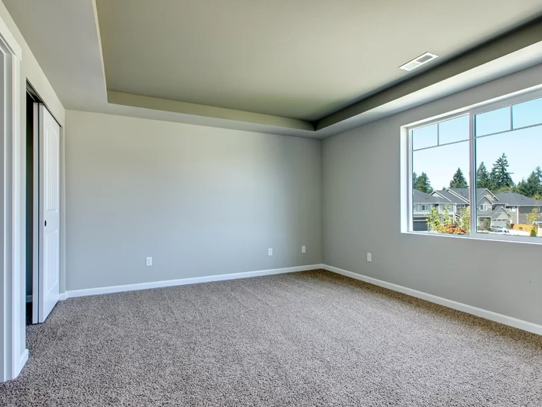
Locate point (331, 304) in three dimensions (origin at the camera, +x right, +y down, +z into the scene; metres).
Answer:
(0.67, 1.12, 3.54)

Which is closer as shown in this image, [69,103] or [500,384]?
[500,384]

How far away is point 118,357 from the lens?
2.28 meters

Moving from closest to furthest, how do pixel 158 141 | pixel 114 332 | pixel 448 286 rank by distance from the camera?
pixel 114 332 < pixel 448 286 < pixel 158 141

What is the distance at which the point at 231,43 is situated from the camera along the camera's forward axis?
2.70m

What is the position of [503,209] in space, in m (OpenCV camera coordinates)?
(2.26, 0.06, 3.12)

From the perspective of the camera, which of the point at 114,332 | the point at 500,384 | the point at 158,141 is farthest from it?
the point at 158,141

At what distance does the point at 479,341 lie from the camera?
2588 millimetres

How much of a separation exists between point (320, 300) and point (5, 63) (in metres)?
3.46

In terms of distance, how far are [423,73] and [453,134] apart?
83cm

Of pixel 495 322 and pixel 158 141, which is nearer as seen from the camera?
pixel 495 322

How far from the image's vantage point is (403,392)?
1.87 metres

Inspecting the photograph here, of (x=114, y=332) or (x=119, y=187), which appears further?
(x=119, y=187)

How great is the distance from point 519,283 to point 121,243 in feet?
14.3

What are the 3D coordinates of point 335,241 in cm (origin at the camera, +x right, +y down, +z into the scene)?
(106, 62, 524)

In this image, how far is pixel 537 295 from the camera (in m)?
2.77

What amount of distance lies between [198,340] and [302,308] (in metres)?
1.24

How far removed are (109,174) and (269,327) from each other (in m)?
2.78

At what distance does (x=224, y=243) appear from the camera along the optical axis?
475cm

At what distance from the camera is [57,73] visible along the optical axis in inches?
111

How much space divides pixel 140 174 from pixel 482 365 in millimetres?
4057

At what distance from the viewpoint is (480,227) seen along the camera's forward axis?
10.9ft

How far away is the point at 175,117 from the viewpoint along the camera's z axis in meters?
4.23
